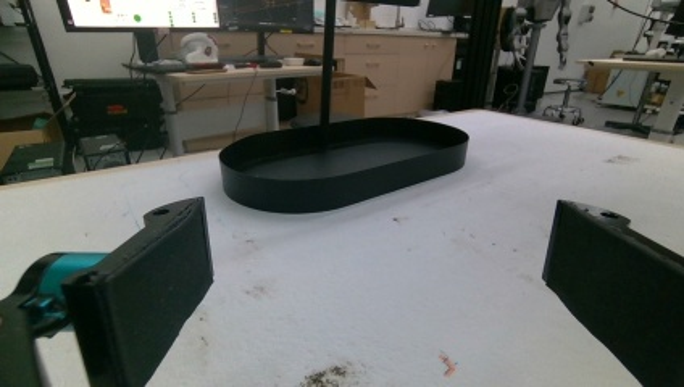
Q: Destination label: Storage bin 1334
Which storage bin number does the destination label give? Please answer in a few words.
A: Storage bin 1334
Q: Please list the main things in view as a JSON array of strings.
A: ["black oval tray", "white work surface", "gripper jaws", "monitors", "drawers", "cardboard box"]
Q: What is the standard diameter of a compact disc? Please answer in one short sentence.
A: A standard compact disc is 12 centimetres in diameter.
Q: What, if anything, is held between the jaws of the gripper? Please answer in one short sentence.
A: The gripper is not holding anything.
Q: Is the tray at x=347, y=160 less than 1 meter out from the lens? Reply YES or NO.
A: YES.
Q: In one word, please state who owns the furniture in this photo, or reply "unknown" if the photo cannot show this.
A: Unknown
